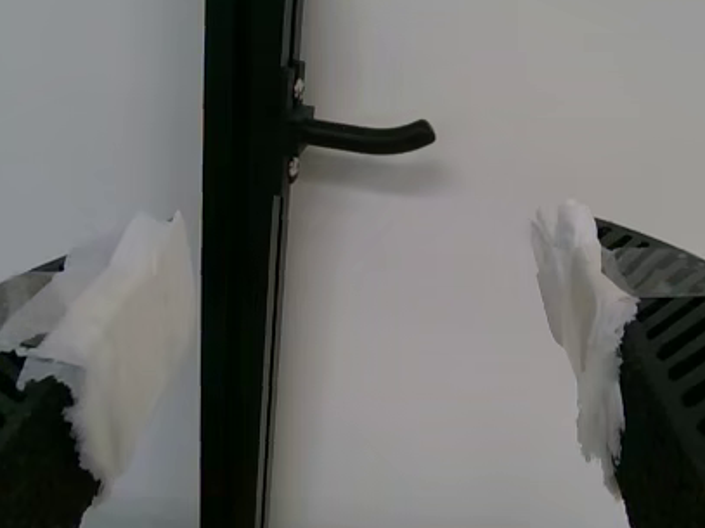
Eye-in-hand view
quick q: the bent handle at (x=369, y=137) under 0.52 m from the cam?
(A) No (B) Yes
(B) Yes
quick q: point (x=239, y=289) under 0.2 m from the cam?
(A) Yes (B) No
(B) No
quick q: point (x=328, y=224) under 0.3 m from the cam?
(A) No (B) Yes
(A) No
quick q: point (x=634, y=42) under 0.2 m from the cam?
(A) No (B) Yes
(A) No
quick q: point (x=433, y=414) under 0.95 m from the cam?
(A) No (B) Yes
(B) Yes
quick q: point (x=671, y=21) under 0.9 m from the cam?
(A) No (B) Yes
(B) Yes
